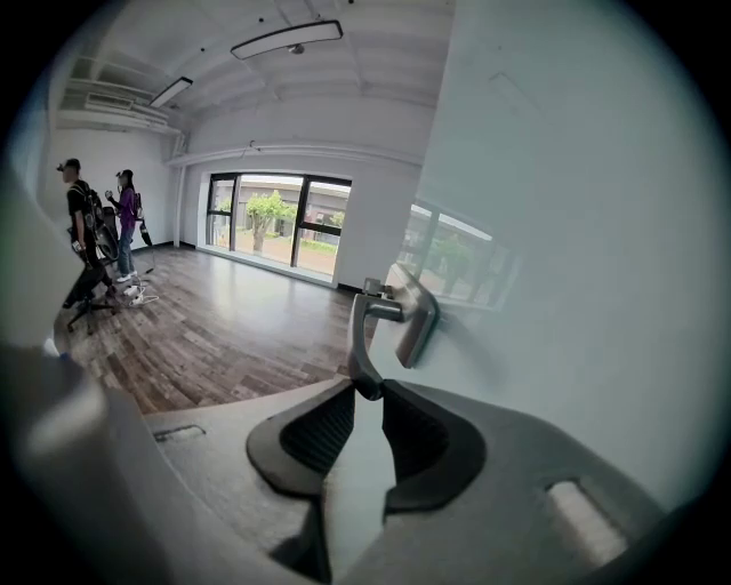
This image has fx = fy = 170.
### Which one is closer up, the spot at column 299, row 297 or the handle @ column 388, row 305? Reply in plain English.
In the comparison between the spot at column 299, row 297 and the handle @ column 388, row 305, the closer to the camera is the handle @ column 388, row 305.

### Estimate, in the real 3D scene, the distance from the spot at column 299, row 297 to the handle @ column 388, row 305. A rough figure will do. Reply in plain English.
A string stretched from the spot at column 299, row 297 to the handle @ column 388, row 305 would measure 254 cm.

### Which has the larger distance to the camera, the spot at column 262, row 289 or the spot at column 255, row 216? Reply in plain English.
Of the spot at column 262, row 289 and the spot at column 255, row 216, the one farther from the camera is the spot at column 255, row 216.

### how far away is the spot at column 249, row 168 from the camera in this shot
A rough figure will do. Reply in plain English.
In camera coordinates, the spot at column 249, row 168 has a depth of 268 cm.

### Depth reading at the spot at column 382, row 216? A rough figure will do. Reply in plain English.
The spot at column 382, row 216 appears at a camera distance of 263 cm.

### Say the depth of the spot at column 305, row 296. A rough figure will do. Reply in plain English.
In this image, the depth of the spot at column 305, row 296 is roughly 256 cm.

